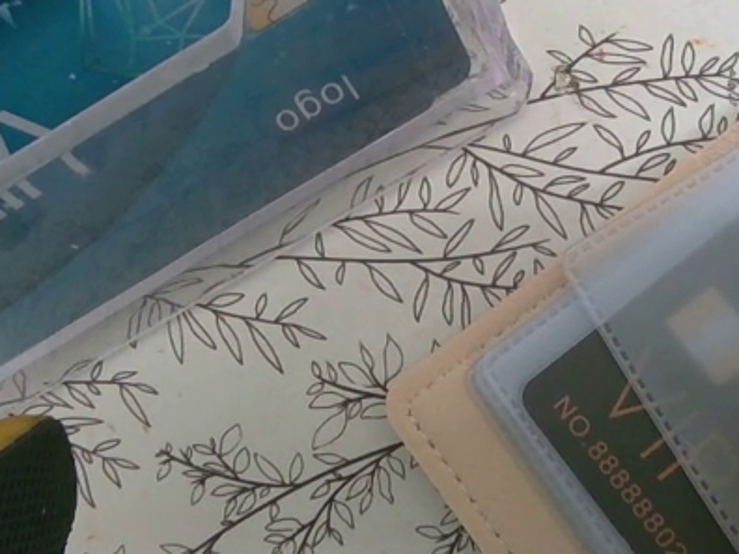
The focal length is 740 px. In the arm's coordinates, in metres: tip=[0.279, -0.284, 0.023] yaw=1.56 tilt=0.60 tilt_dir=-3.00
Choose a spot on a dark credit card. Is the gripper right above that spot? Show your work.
Dark credit card: at (657, 428)
Going straight down, the gripper lands at: (433, 426)
Error right in the picture ≈ 0.031 m
Error up in the picture ≈ 0.000 m
Picture right, in the arm's axes = (cos(yaw), sin(yaw)) = (cos(1.56), sin(1.56)) = (0.011, 1.000)
Picture up, in the arm's axes = (-sin(yaw), cos(yaw)) = (-1.000, 0.011)
Move = error right × picture right + error up × picture up = 0.031 × (0.011, 1.000) + 0.000 × (-1.000, 0.011) = (0.000, 0.031) m
Goal = tip + move = (0.279, -0.284) + (0.000, 0.031) = (0.279, -0.253) m
Length of the move = √(0.000² + 0.031²) = 0.031 m
Lined up (within 0.02 m)? 0.031 ≥ 0.02, so no
